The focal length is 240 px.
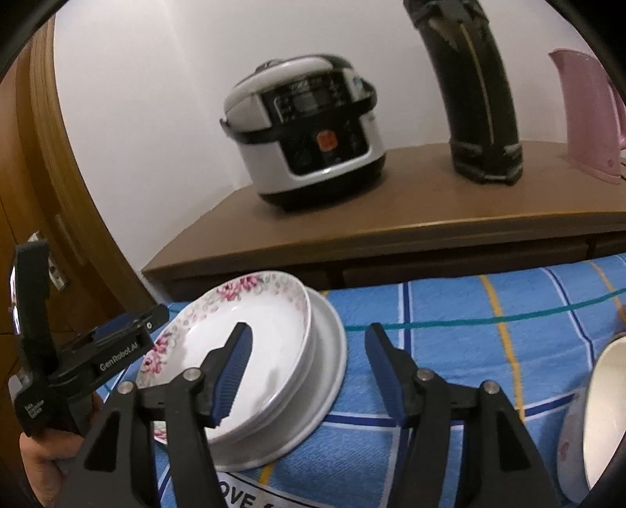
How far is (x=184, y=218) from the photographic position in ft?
1.64

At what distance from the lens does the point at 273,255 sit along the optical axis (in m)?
0.27

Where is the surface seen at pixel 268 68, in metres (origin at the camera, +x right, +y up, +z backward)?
(-0.042, 0.231, -0.205)

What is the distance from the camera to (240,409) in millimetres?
154

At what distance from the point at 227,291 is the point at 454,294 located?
0.22 metres

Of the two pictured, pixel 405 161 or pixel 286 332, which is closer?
pixel 286 332

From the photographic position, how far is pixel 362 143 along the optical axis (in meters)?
0.27

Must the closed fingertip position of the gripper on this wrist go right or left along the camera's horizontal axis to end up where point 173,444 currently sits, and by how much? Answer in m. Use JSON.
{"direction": "left", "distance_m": 0.037}

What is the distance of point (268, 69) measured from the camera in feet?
0.67

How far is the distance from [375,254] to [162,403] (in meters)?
0.21

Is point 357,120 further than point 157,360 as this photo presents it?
Yes

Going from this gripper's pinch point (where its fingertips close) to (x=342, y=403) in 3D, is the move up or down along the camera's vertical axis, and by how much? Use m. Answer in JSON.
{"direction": "down", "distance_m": 0.054}

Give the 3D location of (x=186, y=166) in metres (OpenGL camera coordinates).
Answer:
(-0.293, 0.250, -0.501)

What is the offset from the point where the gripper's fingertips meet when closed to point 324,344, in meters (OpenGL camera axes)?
(0.014, -0.024, -0.055)

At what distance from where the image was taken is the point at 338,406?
0.14m

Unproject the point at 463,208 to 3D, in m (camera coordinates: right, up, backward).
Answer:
(0.157, 0.059, -0.196)

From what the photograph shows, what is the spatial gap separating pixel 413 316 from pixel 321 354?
0.08 m

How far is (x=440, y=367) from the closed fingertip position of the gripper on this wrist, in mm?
95

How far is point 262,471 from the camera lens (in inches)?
4.42

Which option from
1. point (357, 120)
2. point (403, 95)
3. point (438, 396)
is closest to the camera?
point (438, 396)

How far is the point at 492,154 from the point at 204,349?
15.12 inches

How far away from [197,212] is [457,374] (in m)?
0.59

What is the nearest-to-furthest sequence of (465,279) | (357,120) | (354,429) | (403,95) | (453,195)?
(354,429) → (465,279) → (453,195) → (357,120) → (403,95)

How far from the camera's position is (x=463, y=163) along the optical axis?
24.7 cm

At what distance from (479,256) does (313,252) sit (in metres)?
0.17

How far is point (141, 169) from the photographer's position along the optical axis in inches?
15.16
